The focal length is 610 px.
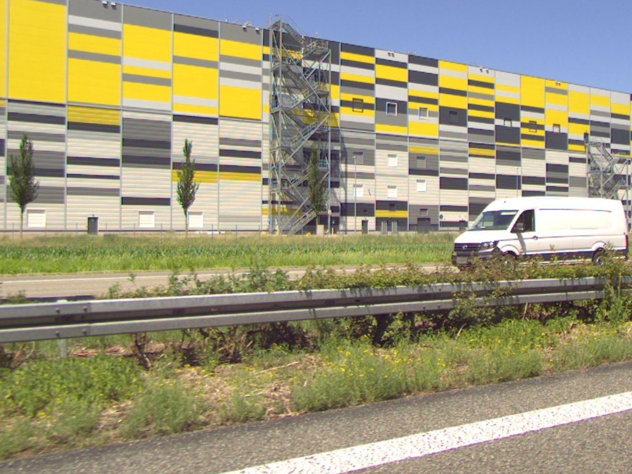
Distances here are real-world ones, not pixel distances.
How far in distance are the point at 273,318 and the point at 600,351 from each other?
3.53 meters

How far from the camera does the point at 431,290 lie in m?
7.37

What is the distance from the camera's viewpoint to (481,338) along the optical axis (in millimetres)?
7008

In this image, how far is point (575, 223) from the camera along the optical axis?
20.9 m

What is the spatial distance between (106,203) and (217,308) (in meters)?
73.6

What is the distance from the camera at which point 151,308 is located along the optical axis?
575 centimetres

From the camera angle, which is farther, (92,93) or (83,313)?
(92,93)

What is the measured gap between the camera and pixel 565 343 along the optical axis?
6.38 m

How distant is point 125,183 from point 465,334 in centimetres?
7491

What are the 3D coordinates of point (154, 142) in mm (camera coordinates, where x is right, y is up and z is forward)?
(-20736, 11693, 77703)

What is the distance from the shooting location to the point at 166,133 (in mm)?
78337

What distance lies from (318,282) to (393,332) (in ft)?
3.22

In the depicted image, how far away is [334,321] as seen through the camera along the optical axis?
283 inches

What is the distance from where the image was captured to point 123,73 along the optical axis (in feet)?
248

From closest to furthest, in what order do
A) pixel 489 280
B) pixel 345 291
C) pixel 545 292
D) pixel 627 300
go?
pixel 345 291 < pixel 489 280 < pixel 545 292 < pixel 627 300

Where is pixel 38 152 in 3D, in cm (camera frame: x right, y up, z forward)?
(-3266, 962, 7109)

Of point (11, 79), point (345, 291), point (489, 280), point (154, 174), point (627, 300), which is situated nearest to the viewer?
point (345, 291)

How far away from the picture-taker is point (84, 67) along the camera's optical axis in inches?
2891

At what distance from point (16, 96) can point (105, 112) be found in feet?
32.7

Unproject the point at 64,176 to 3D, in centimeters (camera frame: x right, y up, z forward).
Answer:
(-3017, 695, 7257)

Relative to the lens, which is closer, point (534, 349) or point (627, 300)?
point (534, 349)

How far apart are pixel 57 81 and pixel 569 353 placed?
76272mm

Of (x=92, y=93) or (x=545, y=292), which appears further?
(x=92, y=93)
